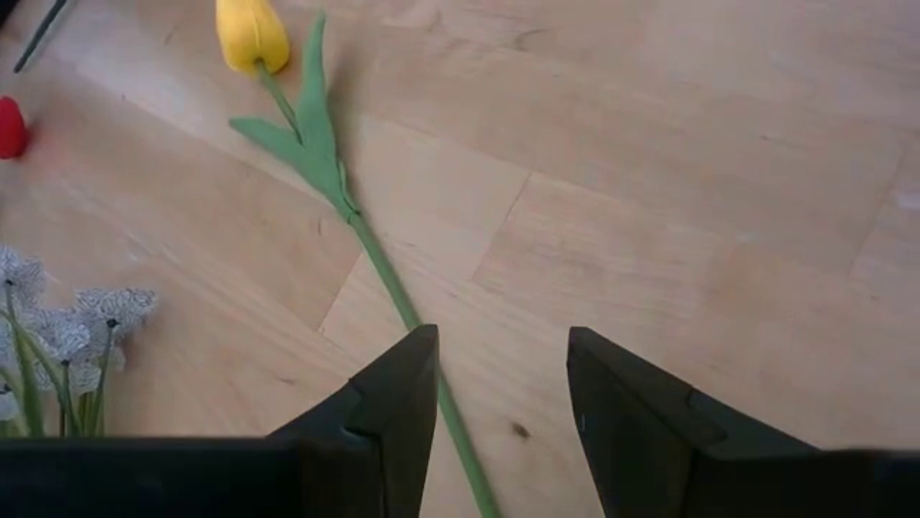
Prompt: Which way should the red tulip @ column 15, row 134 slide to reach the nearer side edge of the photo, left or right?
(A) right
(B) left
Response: B

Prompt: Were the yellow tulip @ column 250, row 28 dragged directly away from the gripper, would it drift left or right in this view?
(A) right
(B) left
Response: B

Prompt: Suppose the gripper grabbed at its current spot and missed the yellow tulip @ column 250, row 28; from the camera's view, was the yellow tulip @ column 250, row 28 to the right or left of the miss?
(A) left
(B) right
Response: A

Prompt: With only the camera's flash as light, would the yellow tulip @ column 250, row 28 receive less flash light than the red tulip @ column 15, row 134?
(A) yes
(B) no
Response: B

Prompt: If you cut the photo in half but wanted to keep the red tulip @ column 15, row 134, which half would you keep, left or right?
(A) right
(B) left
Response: B

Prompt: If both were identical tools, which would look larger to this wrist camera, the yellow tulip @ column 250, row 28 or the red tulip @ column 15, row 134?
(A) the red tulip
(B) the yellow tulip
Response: B

